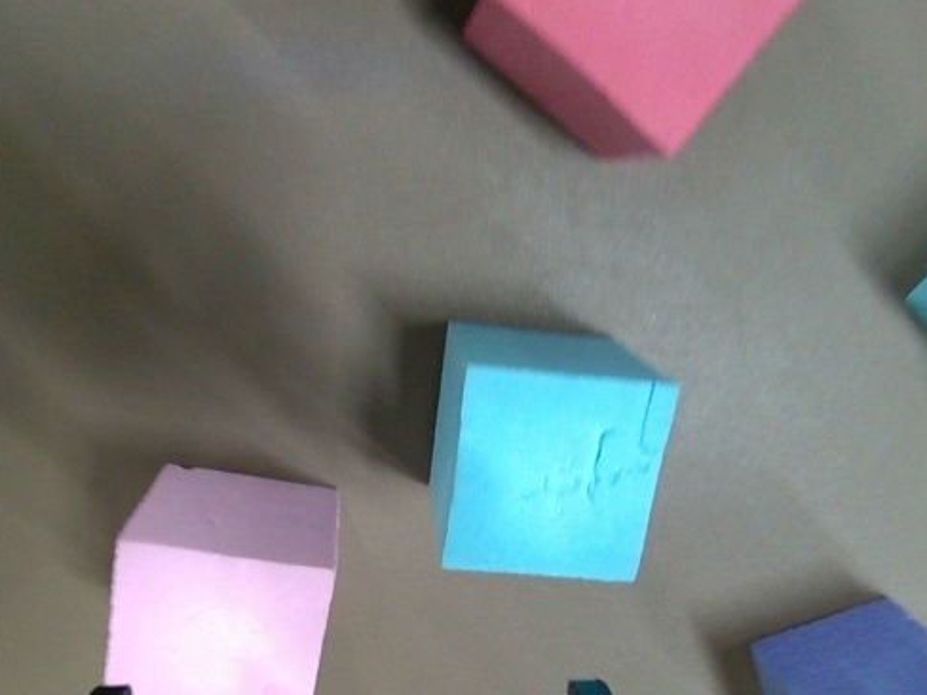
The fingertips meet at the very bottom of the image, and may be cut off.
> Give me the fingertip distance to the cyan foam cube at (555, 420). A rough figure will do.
About 0.09 m.
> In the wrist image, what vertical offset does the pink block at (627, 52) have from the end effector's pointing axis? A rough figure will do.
Up 0.15 m.
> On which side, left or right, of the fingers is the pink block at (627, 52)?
Right.
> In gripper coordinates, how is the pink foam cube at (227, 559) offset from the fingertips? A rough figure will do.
Left 0.04 m, up 0.02 m, forward 0.05 m.
